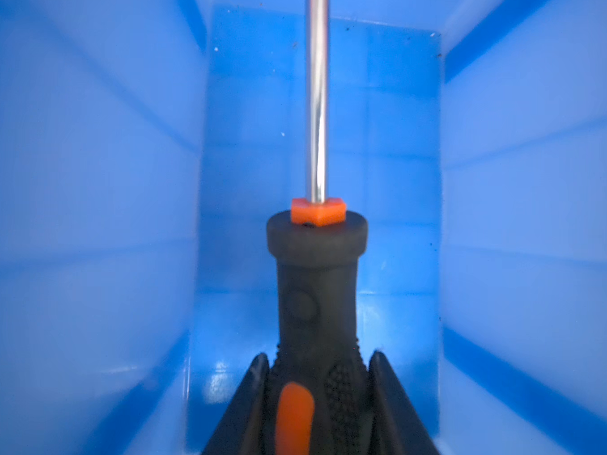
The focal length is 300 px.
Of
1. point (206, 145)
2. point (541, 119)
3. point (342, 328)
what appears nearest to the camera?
point (342, 328)

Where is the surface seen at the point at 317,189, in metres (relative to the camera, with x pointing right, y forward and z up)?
(0.004, 0.078, 0.009)

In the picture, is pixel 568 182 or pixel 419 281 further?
pixel 419 281

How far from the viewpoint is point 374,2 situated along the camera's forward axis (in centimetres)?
13.7

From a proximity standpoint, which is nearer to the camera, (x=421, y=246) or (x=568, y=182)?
(x=568, y=182)

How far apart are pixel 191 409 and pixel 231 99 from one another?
139mm

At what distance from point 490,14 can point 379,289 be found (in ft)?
0.420

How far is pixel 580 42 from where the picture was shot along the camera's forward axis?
0.081 m

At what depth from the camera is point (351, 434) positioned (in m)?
0.072

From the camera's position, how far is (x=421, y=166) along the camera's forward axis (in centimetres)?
15.5

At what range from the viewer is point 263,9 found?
5.73 inches

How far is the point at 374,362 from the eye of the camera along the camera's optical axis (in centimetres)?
9.1

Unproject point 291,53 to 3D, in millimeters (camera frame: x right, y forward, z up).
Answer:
(-6, 148, 83)

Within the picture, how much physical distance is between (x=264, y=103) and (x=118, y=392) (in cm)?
12.1

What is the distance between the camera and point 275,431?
7.4 centimetres

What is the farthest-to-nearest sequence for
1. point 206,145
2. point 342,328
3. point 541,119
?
point 206,145 → point 541,119 → point 342,328

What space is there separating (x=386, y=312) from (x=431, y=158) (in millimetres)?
80

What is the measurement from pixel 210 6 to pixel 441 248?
0.533 feet

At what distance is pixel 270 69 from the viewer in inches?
5.80

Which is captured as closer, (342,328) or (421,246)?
(342,328)

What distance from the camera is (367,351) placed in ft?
0.516

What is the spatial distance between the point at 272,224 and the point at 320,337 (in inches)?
1.09

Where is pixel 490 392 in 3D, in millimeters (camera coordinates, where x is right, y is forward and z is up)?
(76, 122, -62)
